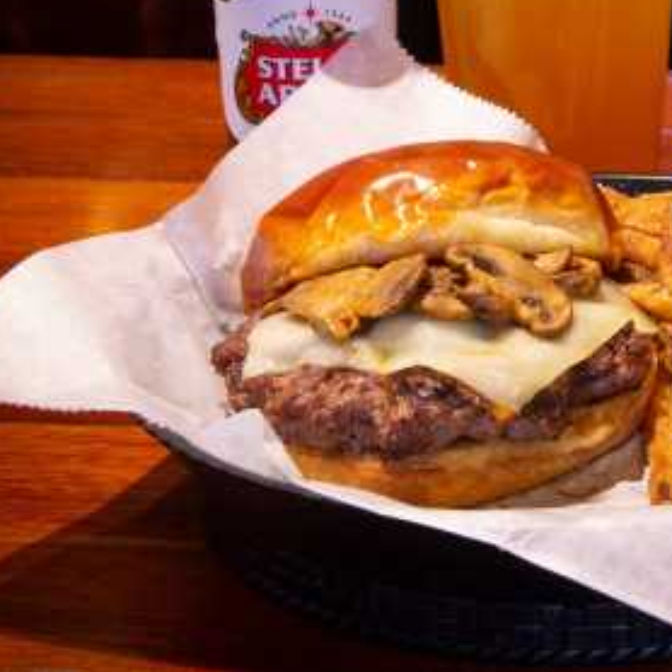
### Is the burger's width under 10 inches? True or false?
True

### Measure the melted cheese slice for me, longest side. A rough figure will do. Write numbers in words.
Four inches

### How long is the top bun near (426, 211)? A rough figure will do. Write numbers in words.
Four inches

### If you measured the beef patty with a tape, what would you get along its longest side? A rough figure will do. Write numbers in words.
Four inches

